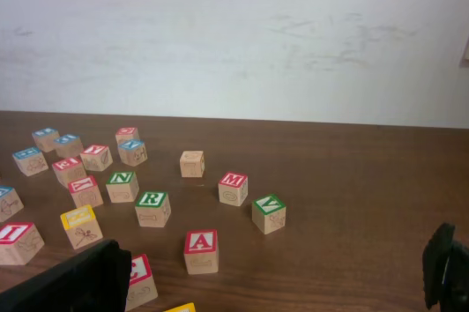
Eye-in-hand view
left or right of the jaws: the block located at x=14, y=245
Left.
After going 7.8 centimeters forward, am I still short of the block located at x=14, y=245?
Yep.
How far is the cube located at x=200, y=246 laterally from where the fingertips are?
Left: 6.1 centimeters.
How far past the fingertips, in the pointing direction, is the cube located at x=200, y=246?
14.3 centimeters.
